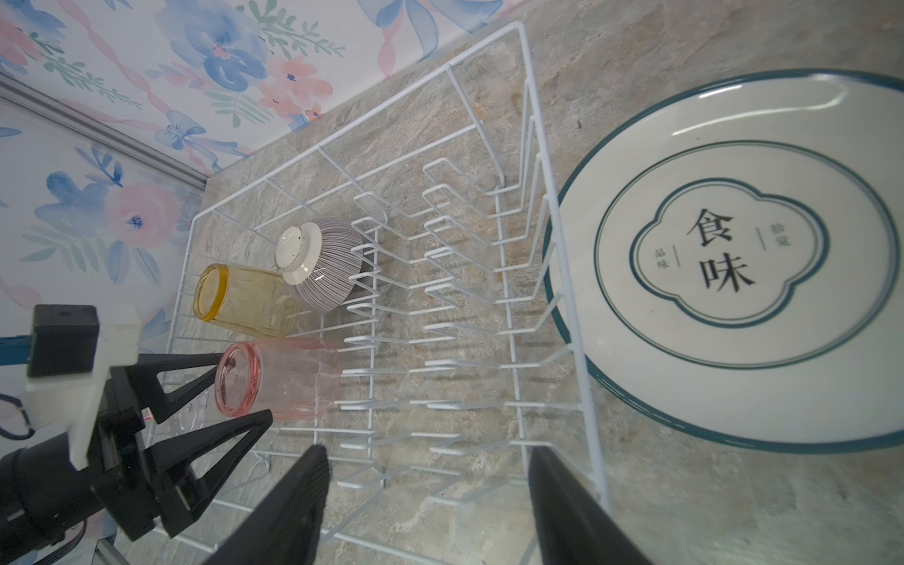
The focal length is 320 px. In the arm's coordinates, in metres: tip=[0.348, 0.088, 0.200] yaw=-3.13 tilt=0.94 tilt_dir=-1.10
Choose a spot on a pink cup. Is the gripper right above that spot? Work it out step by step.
Pink cup: at (288, 379)
Where the gripper would land: (551, 425)
Gap right in the image ≈ -0.217 m
Gap up in the image ≈ 0.037 m
Image right, in the arm's axes = (cos(yaw), sin(yaw)) = (cos(-3.13), sin(-3.13)) = (-1.000, -0.012)
Image up, in the arm's axes = (-sin(yaw), cos(yaw)) = (0.012, -1.000)
Move = gap right × image right + gap up × image up = -0.217 × (-1.000, -0.012) + 0.037 × (0.012, -1.000) = (0.217, -0.034) m
Target = tip + move = (0.348, 0.088) + (0.217, -0.034) = (0.565, 0.054) m
Distance to move = √(0.217² + (-0.034)²) = 0.220 m
Lined up (within 0.02 m)? 0.220 ≥ 0.02, so no
